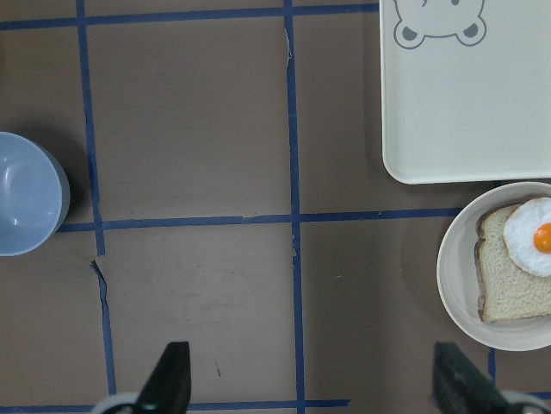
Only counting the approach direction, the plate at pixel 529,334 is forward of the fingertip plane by 30.5cm.
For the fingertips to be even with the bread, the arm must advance 30.0cm.
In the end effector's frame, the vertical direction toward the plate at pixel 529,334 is down.
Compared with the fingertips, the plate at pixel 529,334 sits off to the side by 29.0cm to the right.
